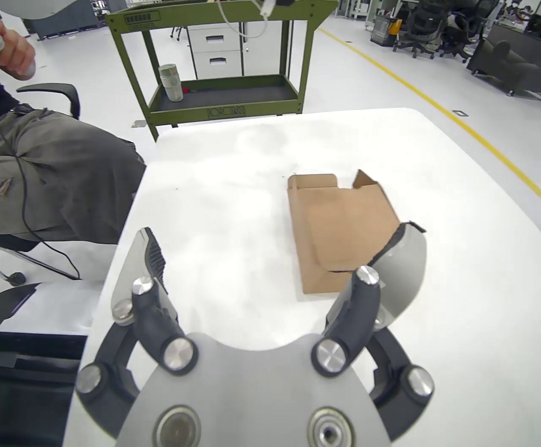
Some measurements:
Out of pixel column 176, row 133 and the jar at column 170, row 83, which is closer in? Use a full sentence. Checking pixel column 176, row 133 against the jar at column 170, row 83, the one with less depth is pixel column 176, row 133.
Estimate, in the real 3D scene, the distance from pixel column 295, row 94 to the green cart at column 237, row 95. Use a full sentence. A string stretched from pixel column 295, row 94 to the green cart at column 237, row 95 would measure 27.3 centimetres.
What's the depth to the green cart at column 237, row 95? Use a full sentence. The depth of the green cart at column 237, row 95 is 94.3 centimetres.
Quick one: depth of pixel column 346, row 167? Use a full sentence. Pixel column 346, row 167 appears at a camera distance of 34.1 centimetres.
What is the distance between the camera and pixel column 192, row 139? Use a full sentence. Looking through the camera, pixel column 192, row 139 is about 41.9 centimetres away.
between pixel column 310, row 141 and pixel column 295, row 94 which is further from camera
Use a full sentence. When pixel column 310, row 141 and pixel column 295, row 94 are compared by camera distance, the farther is pixel column 295, row 94.
